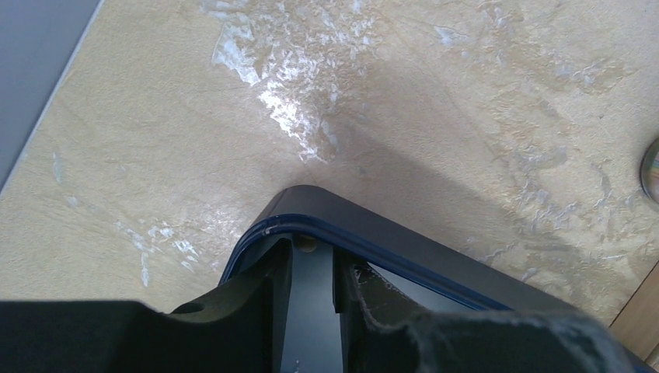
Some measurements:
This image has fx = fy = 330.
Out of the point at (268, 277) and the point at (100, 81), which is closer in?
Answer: The point at (268, 277)
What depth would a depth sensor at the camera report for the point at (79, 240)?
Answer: 16.4 centimeters
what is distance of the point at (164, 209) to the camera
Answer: 16.1 centimeters
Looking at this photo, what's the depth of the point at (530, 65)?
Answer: 14.9 centimeters
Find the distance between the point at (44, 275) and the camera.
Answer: 16.8 centimeters
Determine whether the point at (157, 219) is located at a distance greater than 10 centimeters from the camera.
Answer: Yes
